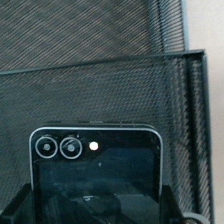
[request] distance from the spot at pixel x=48, y=200 to the small squarish black phone located at x=95, y=186? Use inches.
[reply] 1.1
[request] The spot at pixel x=193, y=161 vs the small squarish black phone located at x=95, y=186: is the first one farther from the camera? Write 1 for yes and 0 for no.
[reply] 1
[request] The spot at pixel x=75, y=190 is how far from the spot at pixel x=156, y=217? Use inches.
[reply] 2.0
[request] Could you tell me how far apart the spot at pixel x=193, y=161 and the spot at pixel x=71, y=139 really are? Use inches.
[reply] 4.7
[request] Depth to the spot at pixel x=75, y=190, please. Use inches.
[reply] 5.7
[request] Checking: how far is the spot at pixel x=192, y=144 from my camera right now? Use inches.
[reply] 8.2
